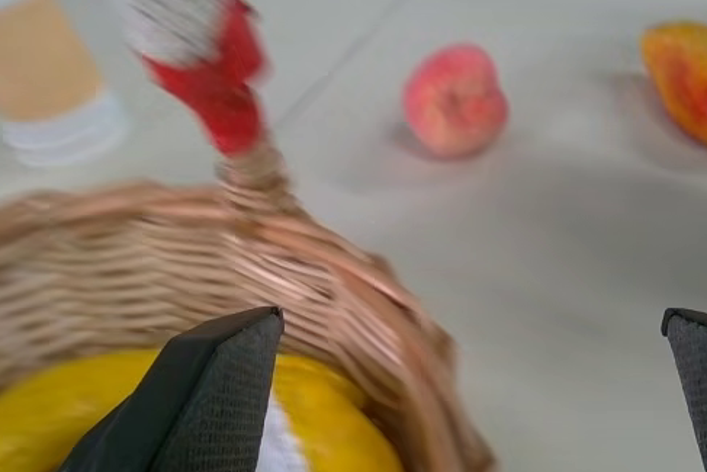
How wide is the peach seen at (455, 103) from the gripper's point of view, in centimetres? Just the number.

5.5

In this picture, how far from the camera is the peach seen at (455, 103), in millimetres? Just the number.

310

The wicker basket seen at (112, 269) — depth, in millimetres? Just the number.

187

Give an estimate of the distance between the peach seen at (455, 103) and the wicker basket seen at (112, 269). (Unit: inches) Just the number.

7.7

